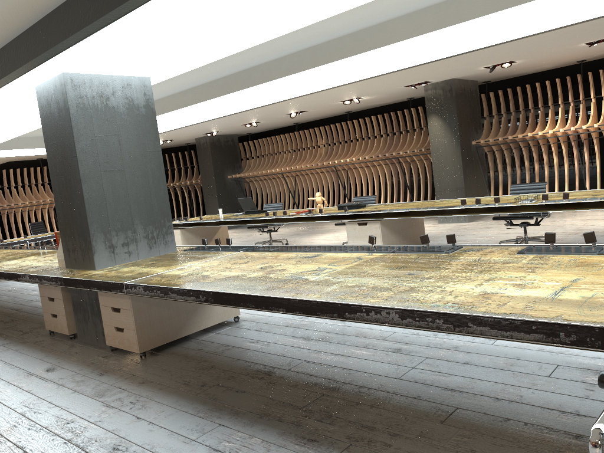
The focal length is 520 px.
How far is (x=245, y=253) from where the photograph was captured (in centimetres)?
463

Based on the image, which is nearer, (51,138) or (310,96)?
(51,138)

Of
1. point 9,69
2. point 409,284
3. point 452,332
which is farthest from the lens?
point 9,69

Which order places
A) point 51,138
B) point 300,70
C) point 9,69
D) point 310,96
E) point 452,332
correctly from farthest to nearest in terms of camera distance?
point 310,96
point 300,70
point 51,138
point 9,69
point 452,332

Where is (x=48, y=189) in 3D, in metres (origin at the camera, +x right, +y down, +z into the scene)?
(-7.37, -0.81, 15.21)

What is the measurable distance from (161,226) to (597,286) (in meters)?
4.09

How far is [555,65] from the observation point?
9966 mm

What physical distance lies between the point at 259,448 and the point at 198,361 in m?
1.59

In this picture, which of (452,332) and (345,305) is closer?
(452,332)

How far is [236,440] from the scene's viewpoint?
9.26 feet

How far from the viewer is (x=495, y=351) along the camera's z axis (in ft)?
11.8

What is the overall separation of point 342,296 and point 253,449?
36.5 inches

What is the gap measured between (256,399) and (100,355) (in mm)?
2027

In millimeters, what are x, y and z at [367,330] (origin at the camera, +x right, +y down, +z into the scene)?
(548, 951, 4400)

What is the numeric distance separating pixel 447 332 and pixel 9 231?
3055cm

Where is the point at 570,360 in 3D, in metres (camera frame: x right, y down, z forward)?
(1.68, 0.90, 3.28)

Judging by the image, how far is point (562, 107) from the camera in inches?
393

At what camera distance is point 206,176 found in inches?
604

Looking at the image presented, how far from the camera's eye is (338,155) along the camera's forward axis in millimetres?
13405

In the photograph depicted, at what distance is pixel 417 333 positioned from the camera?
4159 millimetres

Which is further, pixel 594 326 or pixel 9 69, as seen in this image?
pixel 9 69

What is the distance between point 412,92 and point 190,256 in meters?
7.92

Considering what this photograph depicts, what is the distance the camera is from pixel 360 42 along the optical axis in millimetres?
5450
